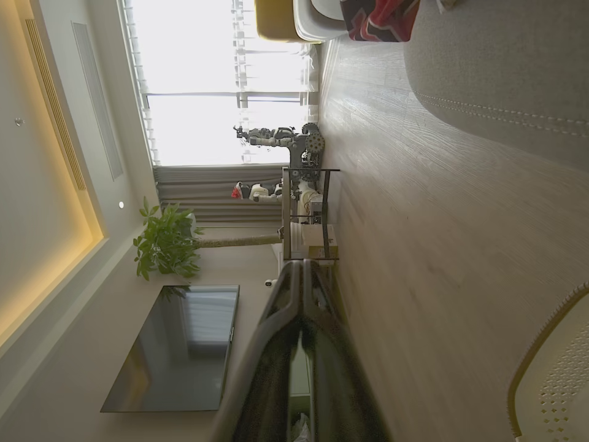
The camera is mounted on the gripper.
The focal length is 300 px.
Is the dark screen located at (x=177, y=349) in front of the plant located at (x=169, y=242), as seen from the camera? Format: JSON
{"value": true}
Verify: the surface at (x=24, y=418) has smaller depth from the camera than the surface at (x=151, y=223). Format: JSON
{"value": true}
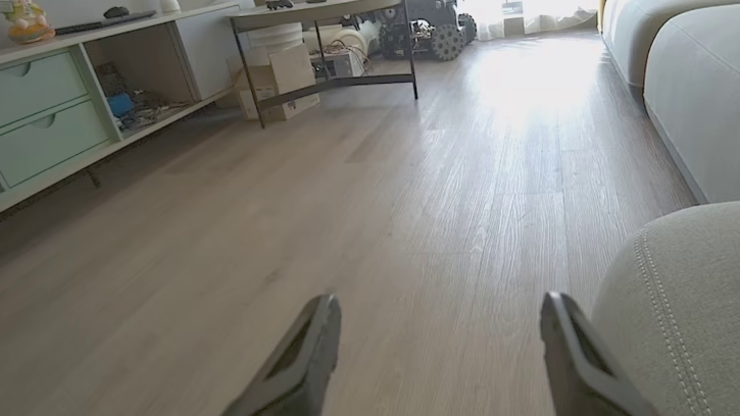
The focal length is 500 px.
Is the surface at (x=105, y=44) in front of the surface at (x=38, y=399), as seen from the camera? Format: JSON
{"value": false}
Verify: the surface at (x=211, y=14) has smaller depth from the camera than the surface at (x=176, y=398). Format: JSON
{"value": false}
